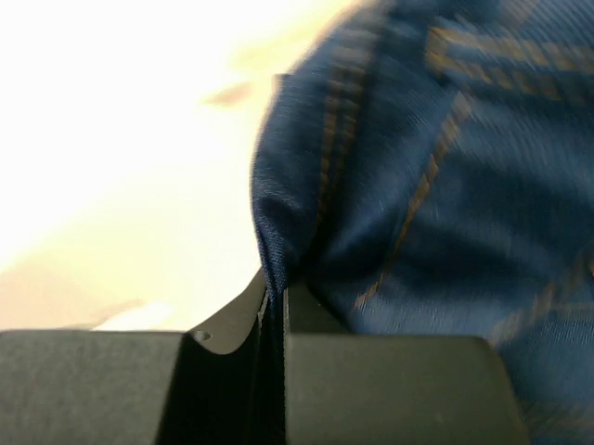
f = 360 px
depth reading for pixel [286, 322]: 3.3 inches
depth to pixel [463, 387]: 1.2 inches
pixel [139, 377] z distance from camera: 1.2 inches
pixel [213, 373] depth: 1.8 inches
